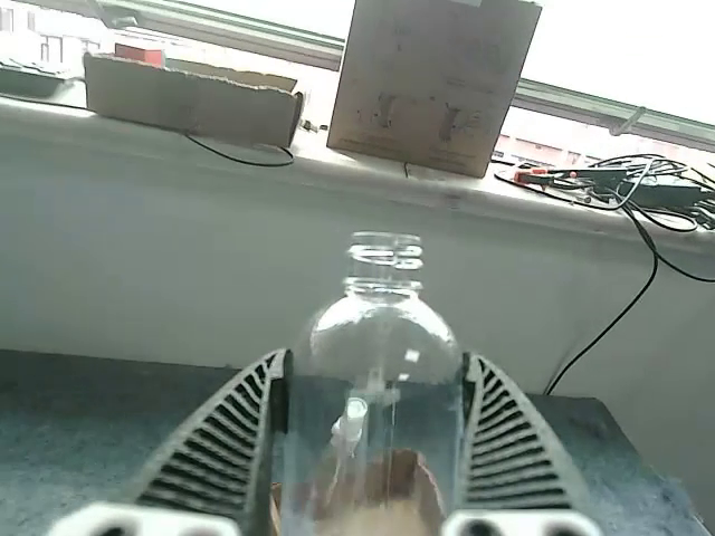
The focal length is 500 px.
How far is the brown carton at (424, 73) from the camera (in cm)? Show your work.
True span ≈ 17.3 cm
Endpoints: (344, 57), (514, 92)
Apparent span = √((514 - 344)² + (92 - 57)²) = 174 px
Depth = focal length · true span / apparent span = 500 · 17.3 / 174 = 49.7 cm
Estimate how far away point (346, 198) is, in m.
0.52
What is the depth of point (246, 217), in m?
0.51
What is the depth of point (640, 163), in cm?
58.4
